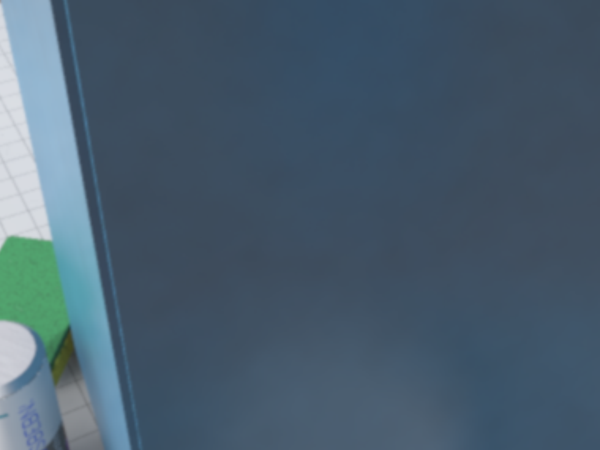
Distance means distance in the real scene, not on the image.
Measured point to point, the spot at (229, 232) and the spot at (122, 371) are 7 centimeters apart.
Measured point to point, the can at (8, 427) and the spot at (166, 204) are 27 centimeters apart.
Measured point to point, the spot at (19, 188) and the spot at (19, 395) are 34 centimeters apart.
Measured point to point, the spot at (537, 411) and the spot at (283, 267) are 20 centimeters apart.
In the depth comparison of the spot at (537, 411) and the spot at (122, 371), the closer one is the spot at (122, 371).
